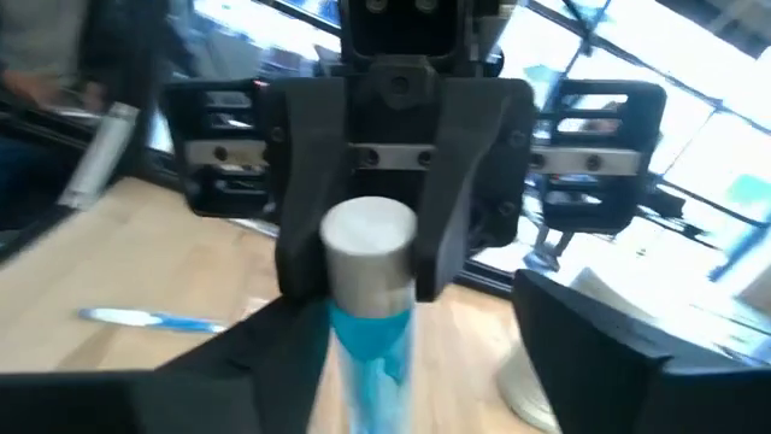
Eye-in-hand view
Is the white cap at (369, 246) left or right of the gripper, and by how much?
1.6cm left
